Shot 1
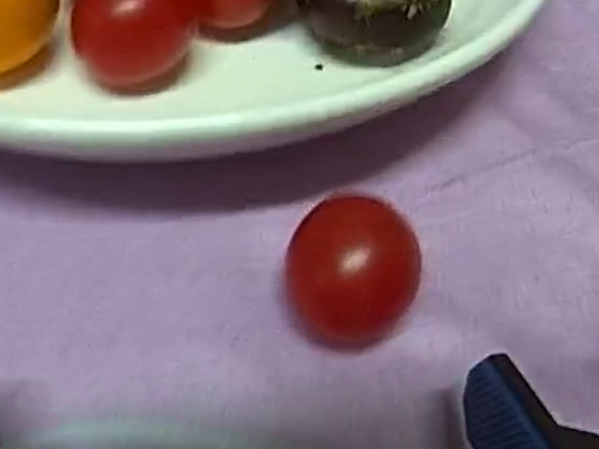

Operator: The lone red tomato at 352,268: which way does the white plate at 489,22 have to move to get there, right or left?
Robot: left
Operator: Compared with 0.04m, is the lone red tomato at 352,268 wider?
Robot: no
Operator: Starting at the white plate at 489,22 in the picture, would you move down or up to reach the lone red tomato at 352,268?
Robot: down
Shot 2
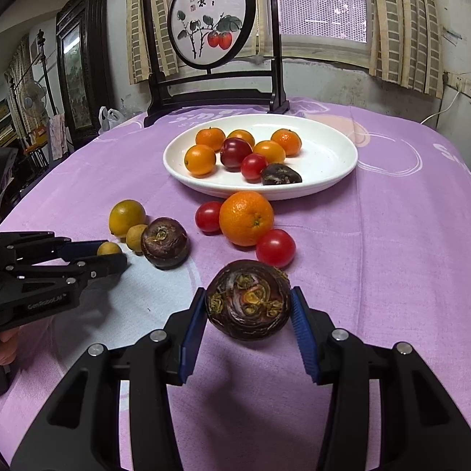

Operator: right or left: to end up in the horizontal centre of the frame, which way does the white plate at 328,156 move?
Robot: left
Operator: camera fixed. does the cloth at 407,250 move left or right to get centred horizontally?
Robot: left
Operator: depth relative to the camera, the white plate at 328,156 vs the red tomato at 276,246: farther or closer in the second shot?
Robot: farther
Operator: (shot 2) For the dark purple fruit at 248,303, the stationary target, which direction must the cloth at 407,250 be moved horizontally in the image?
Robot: left
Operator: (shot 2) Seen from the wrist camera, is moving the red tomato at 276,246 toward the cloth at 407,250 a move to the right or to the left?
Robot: right
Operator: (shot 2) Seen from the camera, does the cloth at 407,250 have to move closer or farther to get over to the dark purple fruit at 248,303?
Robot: closer
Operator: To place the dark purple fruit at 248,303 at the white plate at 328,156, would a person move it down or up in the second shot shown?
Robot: up
